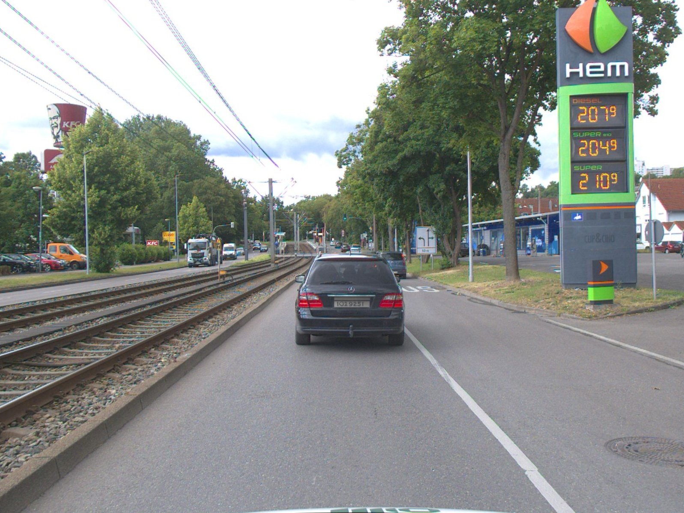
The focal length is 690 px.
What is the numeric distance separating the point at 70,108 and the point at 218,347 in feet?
194

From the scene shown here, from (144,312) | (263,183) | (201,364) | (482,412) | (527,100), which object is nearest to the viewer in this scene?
(482,412)

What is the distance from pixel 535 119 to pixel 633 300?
11495 millimetres

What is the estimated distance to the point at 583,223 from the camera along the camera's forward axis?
1902cm

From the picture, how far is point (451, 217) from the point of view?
1576 inches

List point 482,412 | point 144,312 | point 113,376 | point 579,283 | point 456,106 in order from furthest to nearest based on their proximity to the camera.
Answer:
point 456,106 → point 579,283 → point 144,312 → point 113,376 → point 482,412

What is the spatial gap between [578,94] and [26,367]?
51.3 feet

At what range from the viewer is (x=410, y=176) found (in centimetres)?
4285

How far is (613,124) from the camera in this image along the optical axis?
19143mm

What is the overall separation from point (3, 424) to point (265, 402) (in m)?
2.46

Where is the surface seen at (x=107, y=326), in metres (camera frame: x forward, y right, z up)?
(13.04, -4.40, -1.26)

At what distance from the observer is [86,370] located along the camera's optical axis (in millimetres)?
8870

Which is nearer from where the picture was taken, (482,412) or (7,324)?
(482,412)

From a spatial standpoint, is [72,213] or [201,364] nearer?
[201,364]

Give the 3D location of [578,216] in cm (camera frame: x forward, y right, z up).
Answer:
(1906, 656, 106)

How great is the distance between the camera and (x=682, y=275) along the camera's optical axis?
23.9 meters

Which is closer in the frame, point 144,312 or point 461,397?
point 461,397

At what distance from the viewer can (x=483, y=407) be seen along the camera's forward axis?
22.9 feet

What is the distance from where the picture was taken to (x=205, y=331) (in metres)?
12.6

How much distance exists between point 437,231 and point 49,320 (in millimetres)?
28471

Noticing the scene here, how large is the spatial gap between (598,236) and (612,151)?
7.62 feet

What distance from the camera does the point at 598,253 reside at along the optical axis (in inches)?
746

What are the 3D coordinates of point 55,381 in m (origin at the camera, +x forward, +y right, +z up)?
(8.32, -3.43, -1.43)
